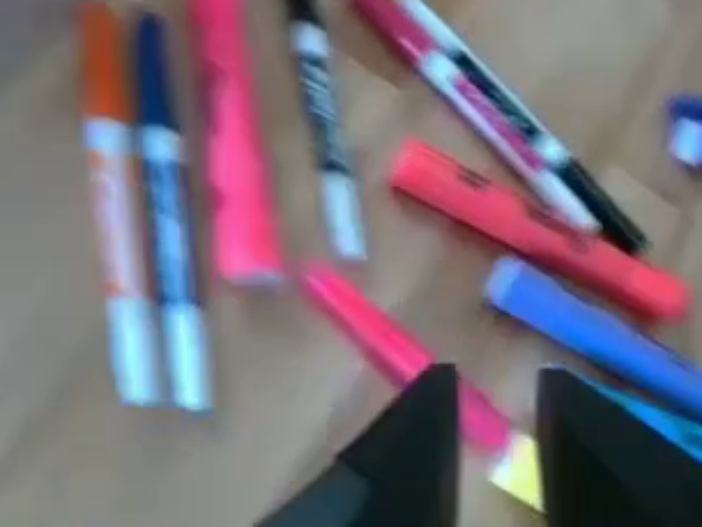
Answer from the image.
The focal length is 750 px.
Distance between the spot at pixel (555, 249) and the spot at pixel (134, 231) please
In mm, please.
141
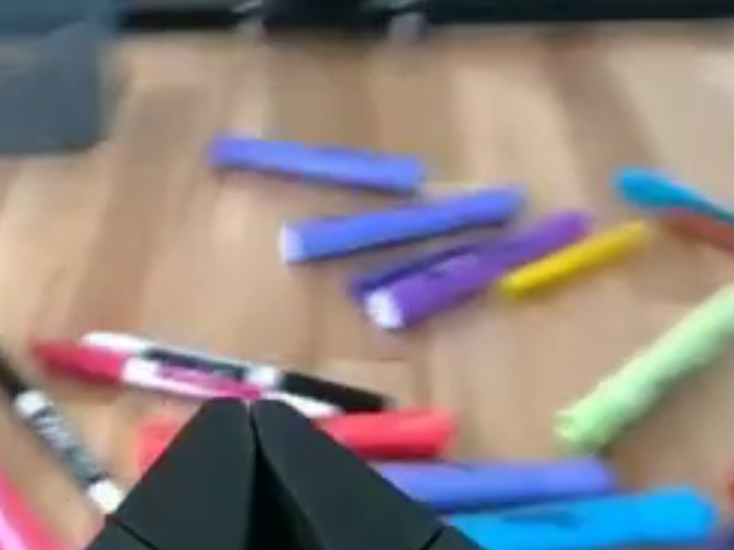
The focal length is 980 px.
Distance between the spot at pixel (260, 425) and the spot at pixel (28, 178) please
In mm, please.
492
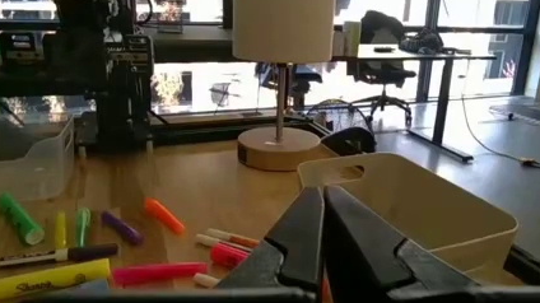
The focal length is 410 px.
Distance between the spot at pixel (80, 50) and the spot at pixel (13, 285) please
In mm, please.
278
